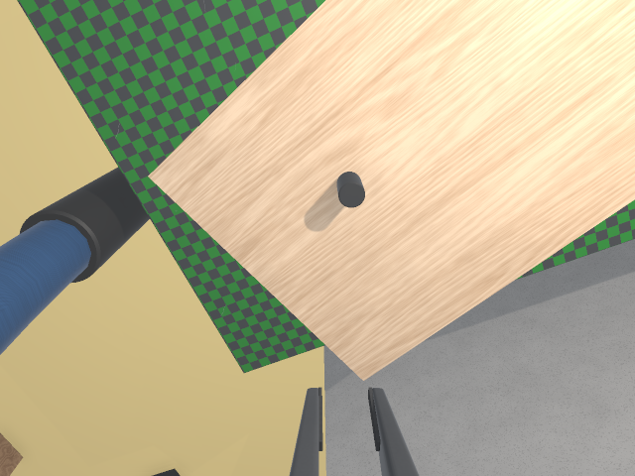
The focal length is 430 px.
Q1. How far does the camera sit from the cylinder at column 350, row 189? [cm] Return JSON.
A1. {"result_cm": 43.2}

Q2. How far does the camera sit from the point at column 76, row 150? [cm] Return JSON.
A2. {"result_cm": 137.6}

Q3. How far does the camera sit from the point at column 67, row 294? [cm] Return JSON.
A3. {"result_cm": 158.1}

